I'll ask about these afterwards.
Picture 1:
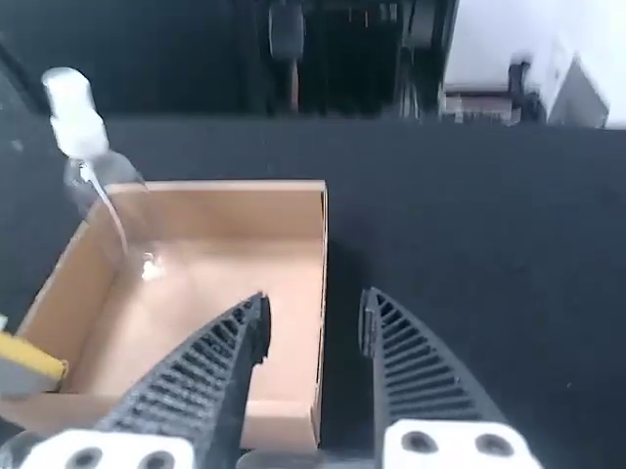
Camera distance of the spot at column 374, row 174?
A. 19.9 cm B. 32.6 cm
B
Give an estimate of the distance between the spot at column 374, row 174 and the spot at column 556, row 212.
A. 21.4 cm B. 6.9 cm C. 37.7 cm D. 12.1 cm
D
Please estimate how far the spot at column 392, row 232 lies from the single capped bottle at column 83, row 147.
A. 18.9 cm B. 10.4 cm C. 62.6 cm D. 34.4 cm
A
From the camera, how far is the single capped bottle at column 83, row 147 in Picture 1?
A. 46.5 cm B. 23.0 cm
B
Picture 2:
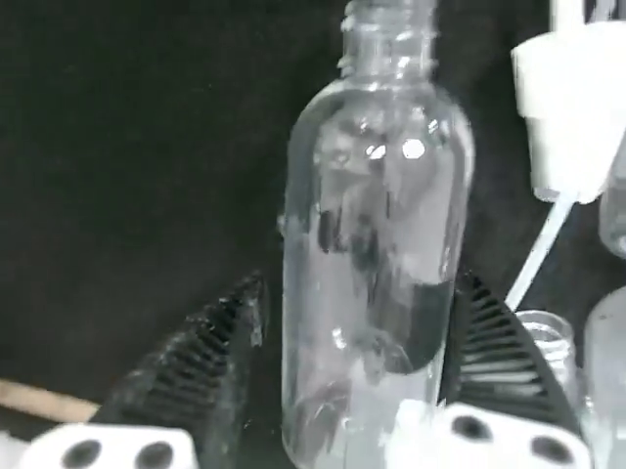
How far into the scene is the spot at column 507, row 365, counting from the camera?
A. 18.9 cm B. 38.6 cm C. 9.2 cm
C
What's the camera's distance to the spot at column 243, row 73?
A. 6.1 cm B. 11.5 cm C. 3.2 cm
B
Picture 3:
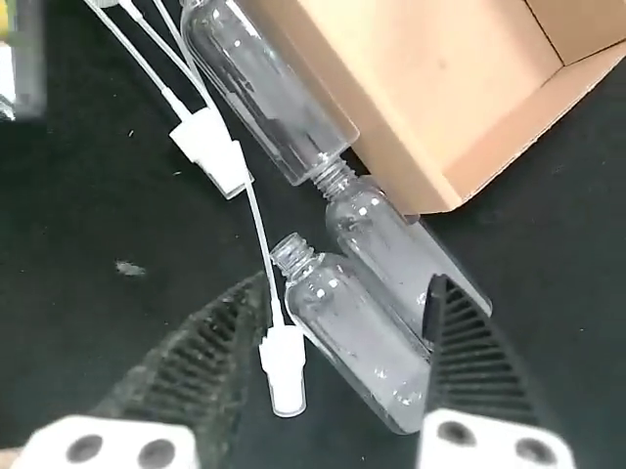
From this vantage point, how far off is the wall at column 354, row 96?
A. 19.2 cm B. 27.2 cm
A
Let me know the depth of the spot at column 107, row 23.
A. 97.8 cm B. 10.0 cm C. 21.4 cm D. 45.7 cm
C
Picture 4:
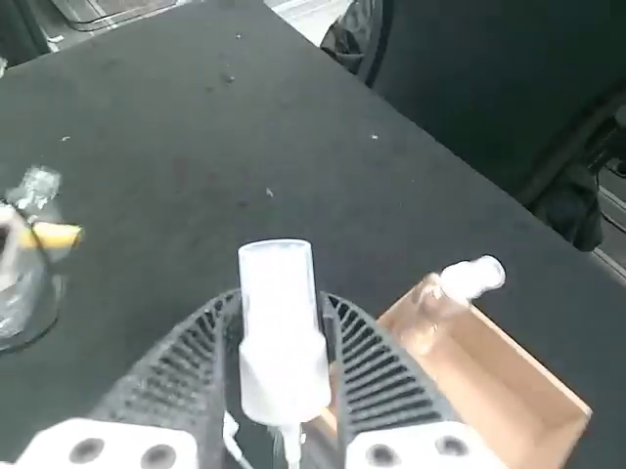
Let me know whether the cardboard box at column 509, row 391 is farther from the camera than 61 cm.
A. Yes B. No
B
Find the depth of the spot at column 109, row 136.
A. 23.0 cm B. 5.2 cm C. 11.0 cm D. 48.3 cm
D
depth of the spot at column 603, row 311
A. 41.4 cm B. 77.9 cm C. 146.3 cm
A
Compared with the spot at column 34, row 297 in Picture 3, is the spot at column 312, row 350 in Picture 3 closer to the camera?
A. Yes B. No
B
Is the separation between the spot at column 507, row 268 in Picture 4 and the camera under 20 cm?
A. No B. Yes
A
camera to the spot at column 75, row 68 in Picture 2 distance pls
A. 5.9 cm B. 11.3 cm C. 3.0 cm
B
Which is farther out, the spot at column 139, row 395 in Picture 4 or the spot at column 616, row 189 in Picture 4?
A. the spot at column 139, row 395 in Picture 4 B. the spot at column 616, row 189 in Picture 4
B
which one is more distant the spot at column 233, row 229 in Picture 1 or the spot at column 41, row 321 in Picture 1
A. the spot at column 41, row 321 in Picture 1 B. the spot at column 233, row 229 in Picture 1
B
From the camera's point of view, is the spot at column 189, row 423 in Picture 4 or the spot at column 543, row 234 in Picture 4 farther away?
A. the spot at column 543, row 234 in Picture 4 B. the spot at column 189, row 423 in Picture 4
A
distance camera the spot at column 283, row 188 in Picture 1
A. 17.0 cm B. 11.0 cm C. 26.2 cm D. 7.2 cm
C
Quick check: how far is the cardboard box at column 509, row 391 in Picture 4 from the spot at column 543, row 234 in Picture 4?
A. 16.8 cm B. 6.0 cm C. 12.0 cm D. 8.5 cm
A
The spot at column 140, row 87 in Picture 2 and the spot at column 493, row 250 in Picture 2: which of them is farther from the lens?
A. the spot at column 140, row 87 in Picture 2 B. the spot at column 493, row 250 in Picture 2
B
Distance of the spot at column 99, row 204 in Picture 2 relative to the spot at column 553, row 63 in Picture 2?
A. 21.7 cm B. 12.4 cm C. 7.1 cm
B
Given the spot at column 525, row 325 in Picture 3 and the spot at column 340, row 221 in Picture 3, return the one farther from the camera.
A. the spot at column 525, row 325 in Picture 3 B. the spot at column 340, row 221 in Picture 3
A
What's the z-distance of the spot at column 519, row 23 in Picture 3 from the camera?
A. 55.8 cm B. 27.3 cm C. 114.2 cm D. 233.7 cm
B
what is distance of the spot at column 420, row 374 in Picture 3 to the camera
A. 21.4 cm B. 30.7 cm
A
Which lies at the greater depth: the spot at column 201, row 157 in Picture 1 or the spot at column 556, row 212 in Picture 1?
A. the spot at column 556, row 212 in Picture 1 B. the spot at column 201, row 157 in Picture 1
B
